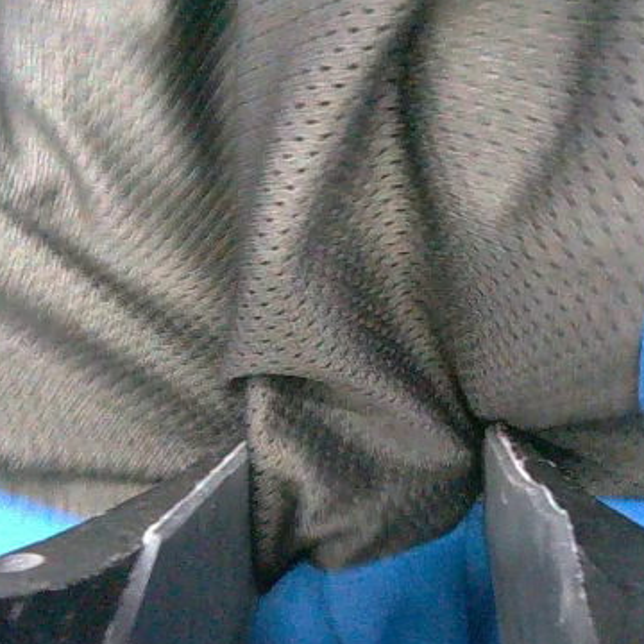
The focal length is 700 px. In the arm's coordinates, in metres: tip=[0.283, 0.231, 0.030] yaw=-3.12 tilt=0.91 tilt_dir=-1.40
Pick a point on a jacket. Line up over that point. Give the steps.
Jacket: at (374, 192)
Going straight down, the gripper lands at: (380, 441)
Error right in the image ~ 0.003 m
Error up in the image ~ 0.047 m
Image right, in the arm's axes = (cos(yaw), sin(yaw)) = (cos(-3.12), sin(-3.12)) = (-1.000, -0.022)
Image up, in the arm's axes = (-sin(yaw), cos(yaw)) = (0.022, -1.000)
Move = error right * image right + error up * image up = 0.003 * (-1.000, -0.022) + 0.047 * (0.022, -1.000) = (-0.002, -0.047) m
Goal = tip + move = (0.283, 0.231) + (-0.002, -0.047) = (0.281, 0.184) m
Length of the move = sqrt((-0.002)**2 + (-0.047)**2) = 0.047 m
Lined up already (within 0.02 m)? 0.047 >= 0.02, so no
